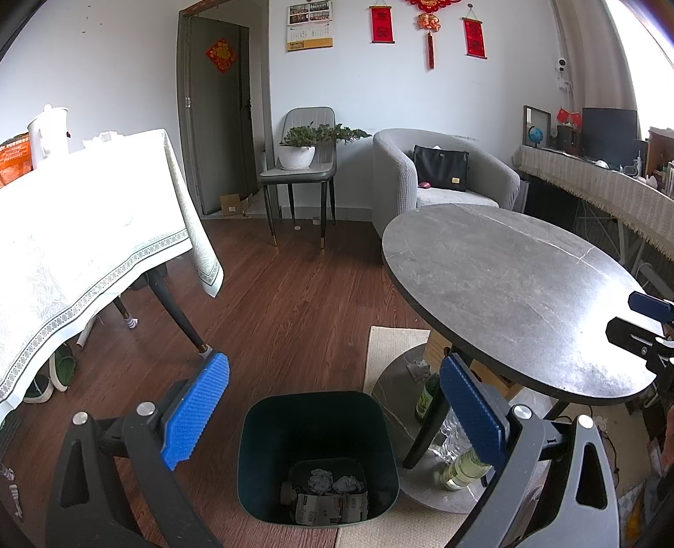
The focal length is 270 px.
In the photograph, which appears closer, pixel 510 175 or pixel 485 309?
pixel 485 309

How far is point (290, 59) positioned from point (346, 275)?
1.512 metres

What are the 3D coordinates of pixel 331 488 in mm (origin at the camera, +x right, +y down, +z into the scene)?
(-9, 464, 440)

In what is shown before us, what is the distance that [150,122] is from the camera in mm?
1379

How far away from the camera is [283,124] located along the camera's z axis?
1.601 metres

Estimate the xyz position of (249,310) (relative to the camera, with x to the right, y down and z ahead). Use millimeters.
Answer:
(-355, 148, 1040)

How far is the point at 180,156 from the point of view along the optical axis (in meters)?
1.819

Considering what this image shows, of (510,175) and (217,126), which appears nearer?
(510,175)

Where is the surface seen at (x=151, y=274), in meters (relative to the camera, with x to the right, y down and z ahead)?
(-0.467, -0.001, 0.555)

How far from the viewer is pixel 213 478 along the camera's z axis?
0.457 metres

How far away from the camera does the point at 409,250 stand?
1.027 feet

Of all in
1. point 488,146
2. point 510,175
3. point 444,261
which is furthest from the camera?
point 488,146

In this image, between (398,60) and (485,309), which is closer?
(485,309)

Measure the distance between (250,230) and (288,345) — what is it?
1.173 metres

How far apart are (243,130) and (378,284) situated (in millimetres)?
2192

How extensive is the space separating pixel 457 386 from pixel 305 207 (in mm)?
1902

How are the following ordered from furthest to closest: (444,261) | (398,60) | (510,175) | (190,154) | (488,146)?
1. (190,154)
2. (488,146)
3. (398,60)
4. (510,175)
5. (444,261)

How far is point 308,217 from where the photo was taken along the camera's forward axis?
75.94 inches

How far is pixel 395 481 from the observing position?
10.77 inches

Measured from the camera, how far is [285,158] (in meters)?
1.403

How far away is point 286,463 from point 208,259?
0.517 metres

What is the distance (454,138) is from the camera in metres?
1.344

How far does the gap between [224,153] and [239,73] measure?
898 mm
